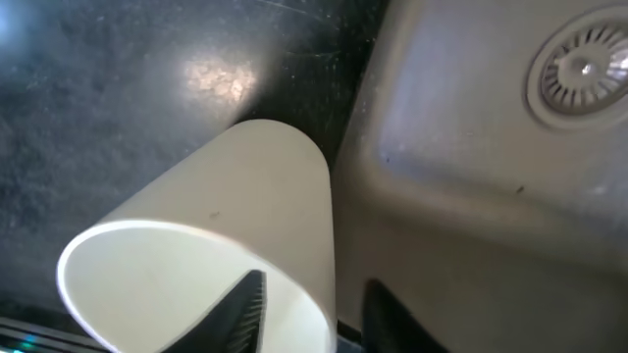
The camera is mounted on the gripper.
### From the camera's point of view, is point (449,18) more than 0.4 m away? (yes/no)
No.

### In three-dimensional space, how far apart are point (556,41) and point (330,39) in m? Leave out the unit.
0.251

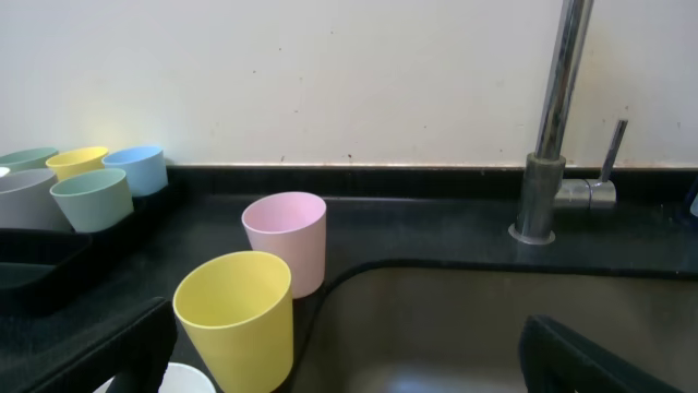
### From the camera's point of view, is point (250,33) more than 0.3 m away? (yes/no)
Yes.

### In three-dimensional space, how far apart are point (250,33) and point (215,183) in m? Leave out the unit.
0.220

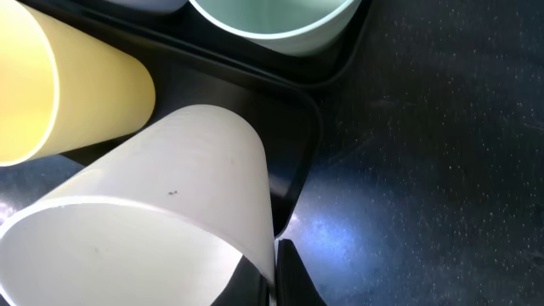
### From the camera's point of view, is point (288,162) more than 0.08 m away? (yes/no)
Yes.

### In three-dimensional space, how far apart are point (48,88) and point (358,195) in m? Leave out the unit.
0.196

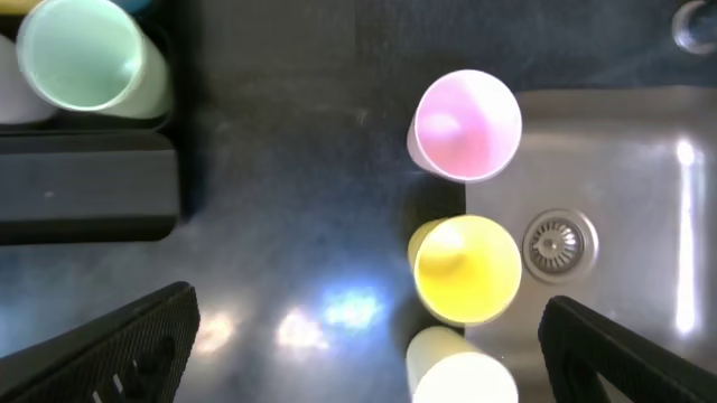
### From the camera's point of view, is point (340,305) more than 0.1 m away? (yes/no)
Yes.

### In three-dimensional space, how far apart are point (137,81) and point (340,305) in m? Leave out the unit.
0.235

